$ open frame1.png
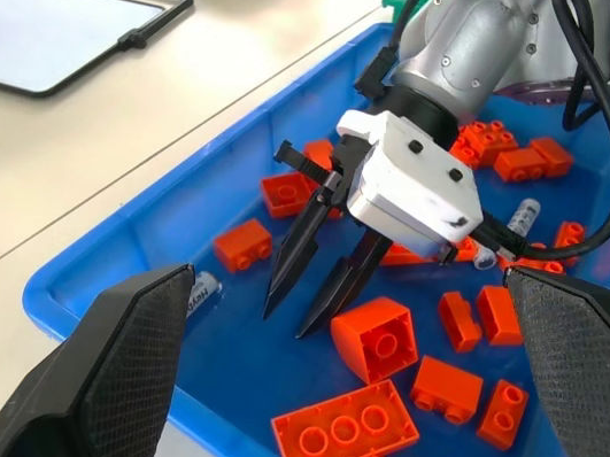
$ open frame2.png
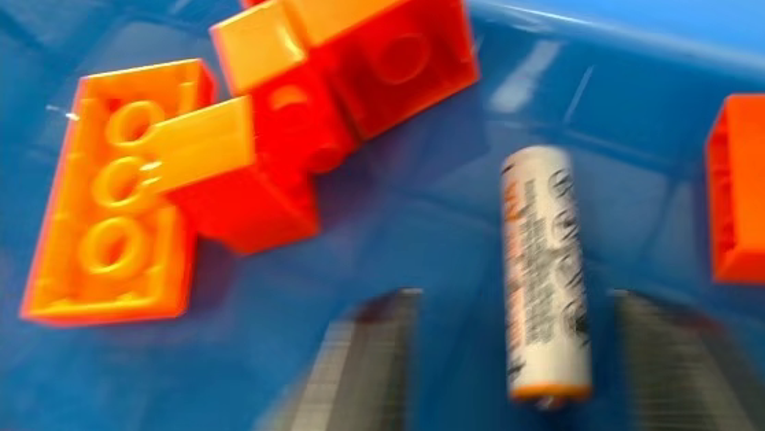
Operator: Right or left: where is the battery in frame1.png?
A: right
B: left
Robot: A
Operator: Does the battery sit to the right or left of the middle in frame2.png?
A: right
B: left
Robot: A
